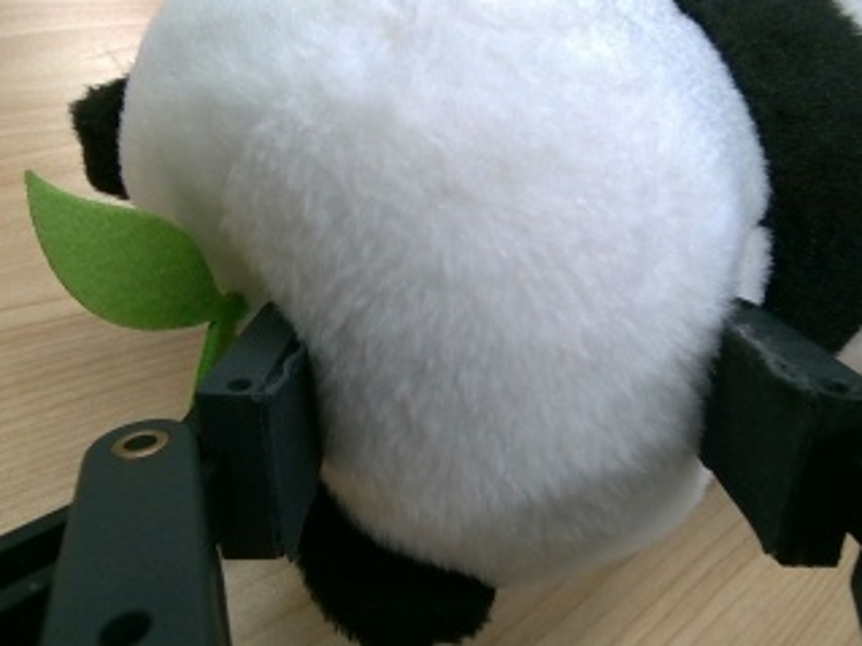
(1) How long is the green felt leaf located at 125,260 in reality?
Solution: 3.3 cm.
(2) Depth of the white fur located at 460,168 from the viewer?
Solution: 7.9 cm.
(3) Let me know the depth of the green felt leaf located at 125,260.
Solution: 10.0 cm.
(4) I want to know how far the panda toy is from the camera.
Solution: 7.9 cm.
